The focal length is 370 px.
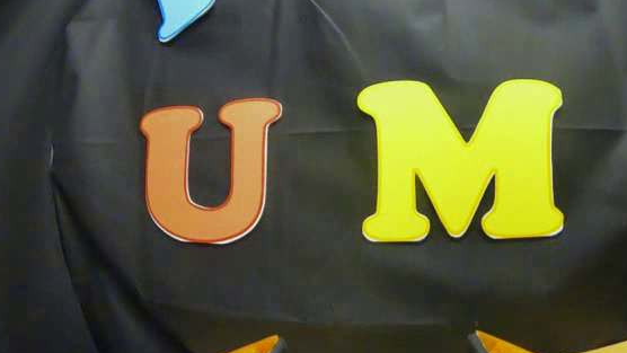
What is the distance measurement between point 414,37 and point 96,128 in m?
0.573

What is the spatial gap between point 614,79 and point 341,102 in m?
0.425

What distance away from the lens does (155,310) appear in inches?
23.04

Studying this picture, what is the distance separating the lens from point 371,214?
0.483 m

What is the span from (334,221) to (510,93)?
1.053 ft

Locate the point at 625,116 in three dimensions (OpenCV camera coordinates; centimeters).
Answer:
(46.2, -11.4, 38.6)

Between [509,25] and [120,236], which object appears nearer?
[509,25]

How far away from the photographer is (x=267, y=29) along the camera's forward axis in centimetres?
51.1

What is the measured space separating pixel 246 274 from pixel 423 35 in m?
0.477

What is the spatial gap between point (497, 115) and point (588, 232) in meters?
0.248

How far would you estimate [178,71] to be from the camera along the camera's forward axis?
55.0cm

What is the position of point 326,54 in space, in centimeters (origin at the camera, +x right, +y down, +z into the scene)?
(1.3, -19.8, 49.0)

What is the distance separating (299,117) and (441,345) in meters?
0.446

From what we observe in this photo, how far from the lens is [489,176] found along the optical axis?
443 mm

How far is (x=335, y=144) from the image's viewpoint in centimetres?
49.2

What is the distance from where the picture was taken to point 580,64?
1.312 ft

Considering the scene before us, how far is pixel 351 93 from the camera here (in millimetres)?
484

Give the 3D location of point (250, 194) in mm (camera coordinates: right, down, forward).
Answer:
(-93, 29, 525)

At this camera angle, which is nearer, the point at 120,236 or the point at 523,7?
the point at 523,7

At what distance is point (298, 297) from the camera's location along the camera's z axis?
1.695ft
